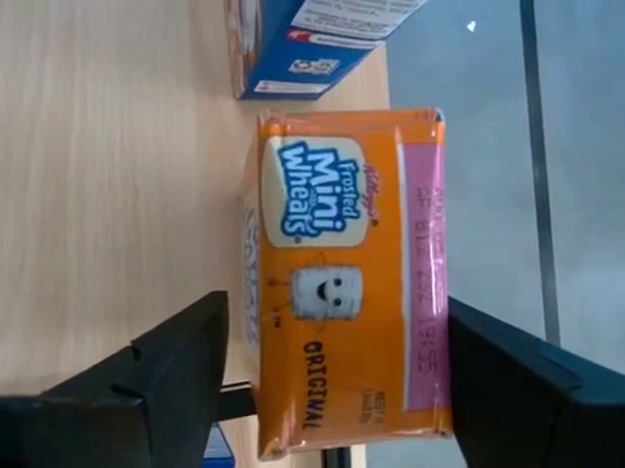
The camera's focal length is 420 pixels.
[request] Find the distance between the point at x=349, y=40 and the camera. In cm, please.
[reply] ~14.7 cm
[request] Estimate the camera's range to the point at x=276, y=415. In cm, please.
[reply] ~8.2 cm
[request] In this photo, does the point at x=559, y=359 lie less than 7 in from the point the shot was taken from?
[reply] yes
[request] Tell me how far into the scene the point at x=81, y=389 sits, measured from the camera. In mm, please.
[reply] ~58 mm
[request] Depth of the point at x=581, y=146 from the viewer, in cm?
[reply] ~176.0 cm
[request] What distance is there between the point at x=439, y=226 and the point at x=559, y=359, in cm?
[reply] ~3.2 cm
